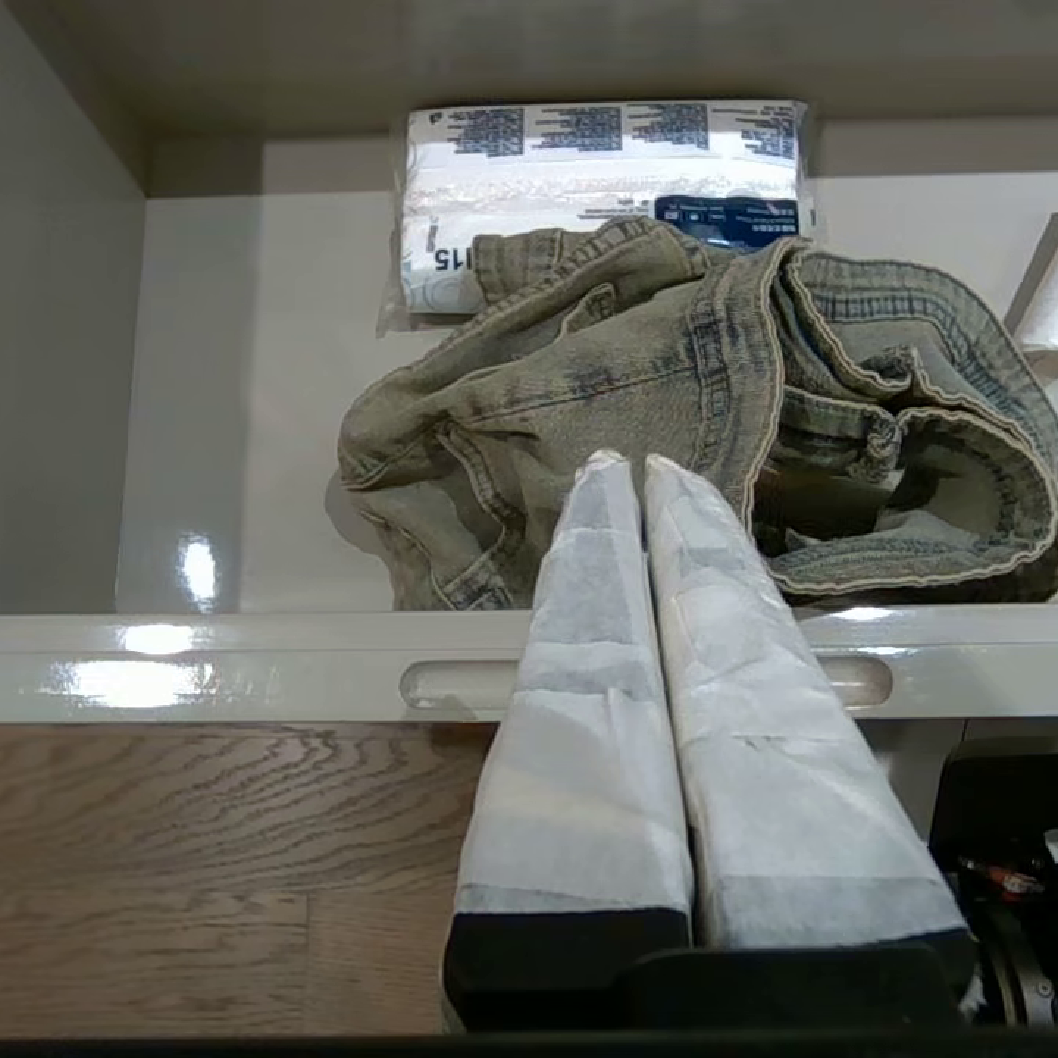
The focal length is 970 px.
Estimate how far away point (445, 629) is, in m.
0.26
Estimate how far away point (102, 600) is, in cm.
43.0
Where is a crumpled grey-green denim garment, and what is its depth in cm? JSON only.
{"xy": [697, 413], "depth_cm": 29.9}
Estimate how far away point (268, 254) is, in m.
0.47
